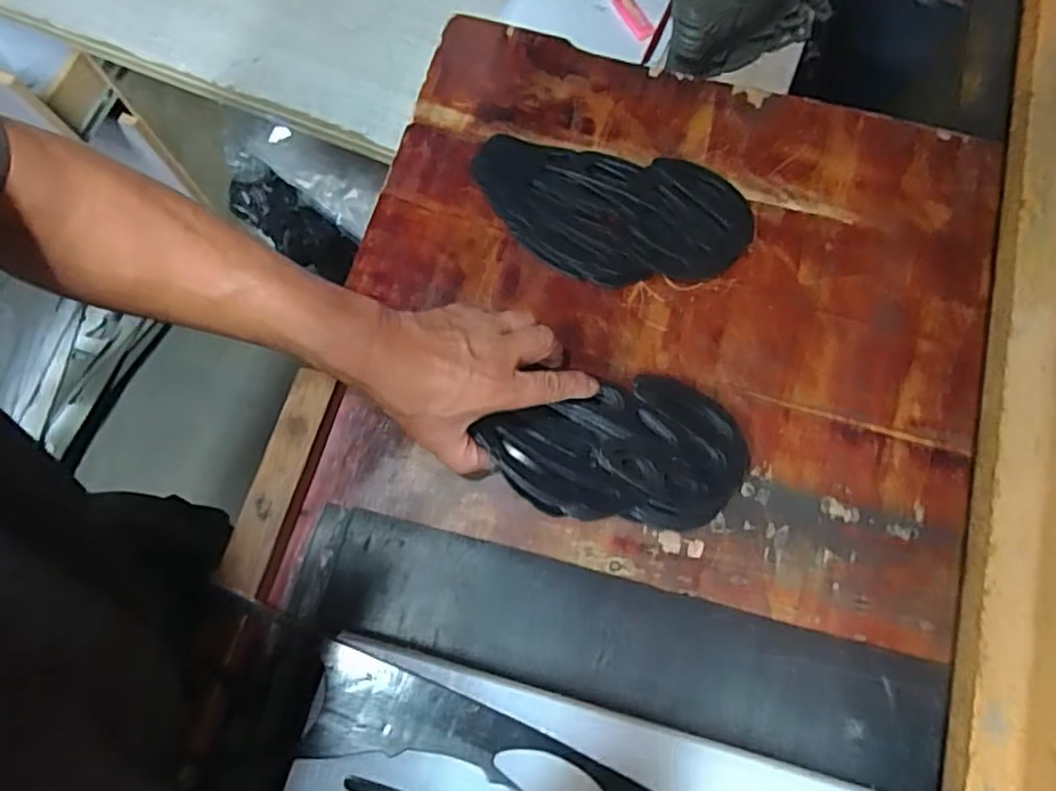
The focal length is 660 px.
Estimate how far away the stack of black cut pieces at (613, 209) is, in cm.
56.1
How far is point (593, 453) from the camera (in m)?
0.481
